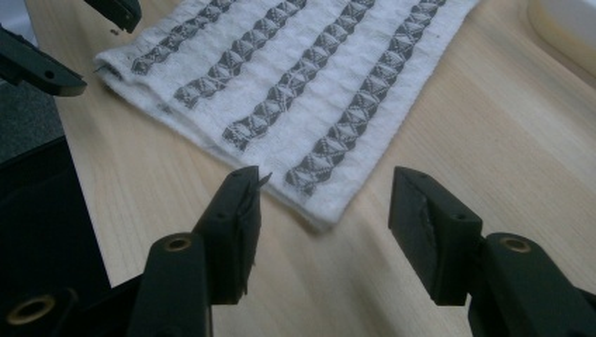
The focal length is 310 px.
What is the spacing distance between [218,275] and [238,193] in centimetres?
2.1

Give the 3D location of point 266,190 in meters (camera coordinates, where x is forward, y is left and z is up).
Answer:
(0.129, 0.013, -0.009)

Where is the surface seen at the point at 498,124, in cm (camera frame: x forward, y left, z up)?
(14.3, -9.5, 2.1)

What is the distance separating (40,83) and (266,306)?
0.404 feet

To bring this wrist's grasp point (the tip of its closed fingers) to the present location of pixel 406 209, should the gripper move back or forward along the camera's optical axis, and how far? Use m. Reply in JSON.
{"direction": "back", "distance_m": 0.024}

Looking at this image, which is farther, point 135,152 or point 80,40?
point 80,40

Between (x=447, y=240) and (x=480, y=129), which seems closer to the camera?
(x=447, y=240)

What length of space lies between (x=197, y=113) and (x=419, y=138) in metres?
0.10

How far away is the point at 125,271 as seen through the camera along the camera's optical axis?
120 millimetres

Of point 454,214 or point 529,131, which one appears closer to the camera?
point 454,214

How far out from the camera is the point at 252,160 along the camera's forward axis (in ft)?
0.43

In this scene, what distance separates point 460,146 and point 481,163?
0.037 ft

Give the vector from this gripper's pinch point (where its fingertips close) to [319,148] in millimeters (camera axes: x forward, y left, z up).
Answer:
(21, -1, 15)

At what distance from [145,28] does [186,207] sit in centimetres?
11.2

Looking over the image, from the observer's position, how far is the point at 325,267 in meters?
0.12

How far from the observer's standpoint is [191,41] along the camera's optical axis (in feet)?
0.52

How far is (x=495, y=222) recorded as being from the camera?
12.4cm

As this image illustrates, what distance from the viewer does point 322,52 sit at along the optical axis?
158 millimetres

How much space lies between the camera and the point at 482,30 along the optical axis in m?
0.17

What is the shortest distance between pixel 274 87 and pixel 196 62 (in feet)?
0.14

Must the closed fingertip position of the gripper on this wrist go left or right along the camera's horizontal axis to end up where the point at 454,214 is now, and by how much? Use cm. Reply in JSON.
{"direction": "right", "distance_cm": 2.7}

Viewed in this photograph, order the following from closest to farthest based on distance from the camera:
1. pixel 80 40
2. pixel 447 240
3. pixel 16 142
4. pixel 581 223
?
pixel 447 240 → pixel 581 223 → pixel 80 40 → pixel 16 142

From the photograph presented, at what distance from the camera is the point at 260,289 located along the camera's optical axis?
11.5cm

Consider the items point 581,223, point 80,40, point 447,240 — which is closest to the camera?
point 447,240

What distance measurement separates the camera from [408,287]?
0.11 metres

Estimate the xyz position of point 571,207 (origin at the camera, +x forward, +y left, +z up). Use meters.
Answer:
(0.126, -0.114, -0.016)

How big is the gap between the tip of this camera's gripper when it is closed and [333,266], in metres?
0.03
